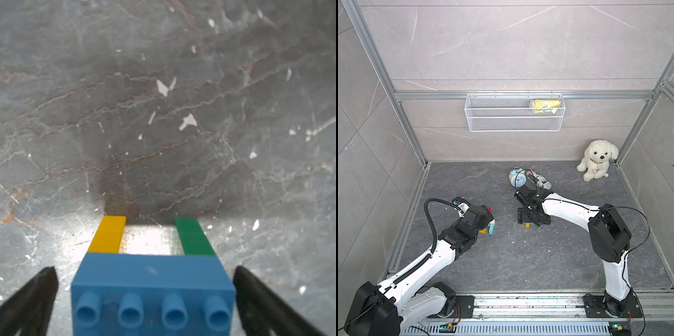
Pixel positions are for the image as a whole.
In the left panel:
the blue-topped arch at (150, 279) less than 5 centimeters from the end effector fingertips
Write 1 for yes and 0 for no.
1
